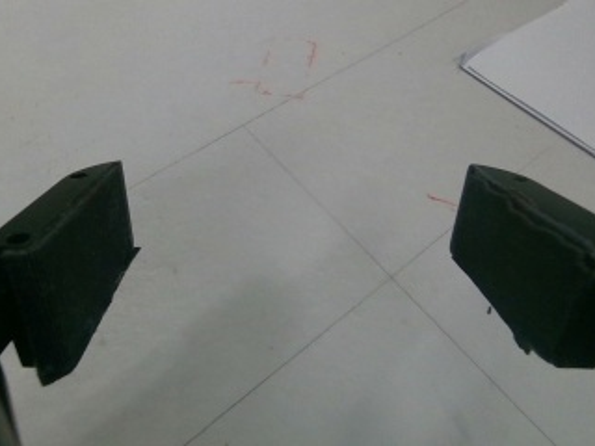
What's the depth of pixel 160,359 in this frame (millimeters)? Just the number.

129

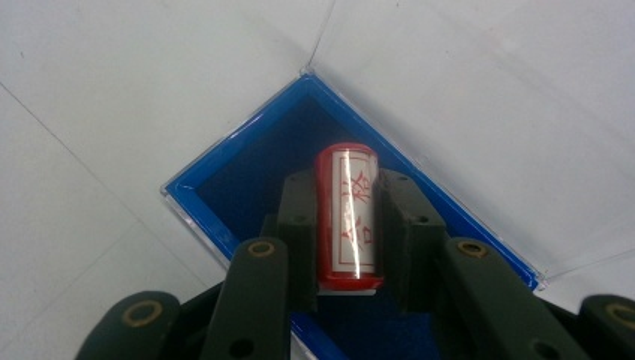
What's the depth of pixel 497,90 in this frame (millimeters)? Just the number.

173

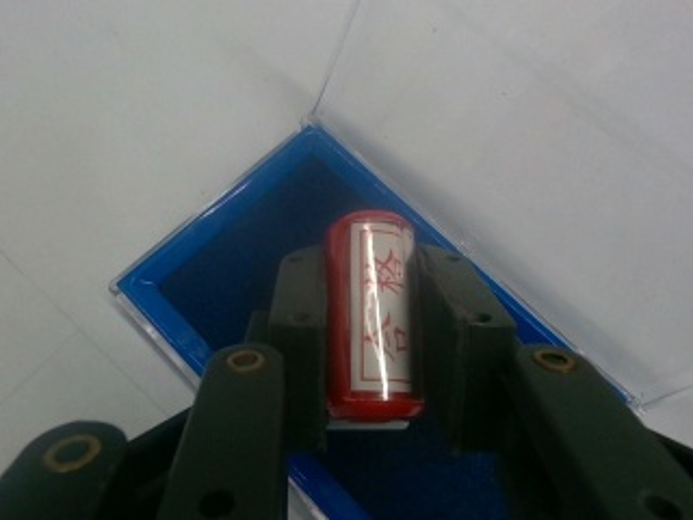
What's the depth of pixel 321,328 in this frame (millimeters)? Just the number.

76

